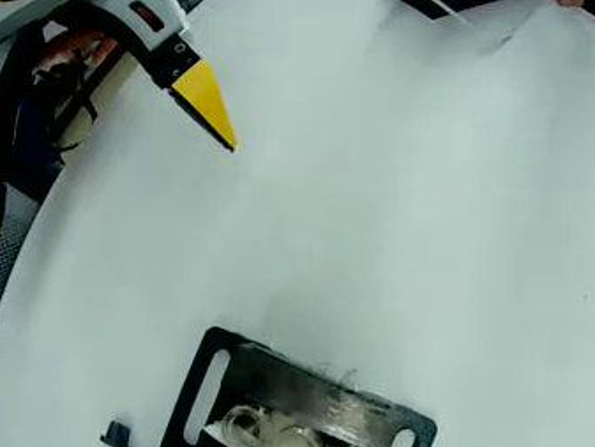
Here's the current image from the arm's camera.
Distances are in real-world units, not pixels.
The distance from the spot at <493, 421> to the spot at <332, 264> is 5.1 inches.
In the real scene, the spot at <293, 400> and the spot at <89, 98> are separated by 61.7 inches, point to point.
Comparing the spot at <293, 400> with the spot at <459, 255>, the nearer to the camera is the spot at <293, 400>.
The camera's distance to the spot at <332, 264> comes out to 8.3 inches.
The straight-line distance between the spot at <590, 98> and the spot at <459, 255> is 9.0 inches.
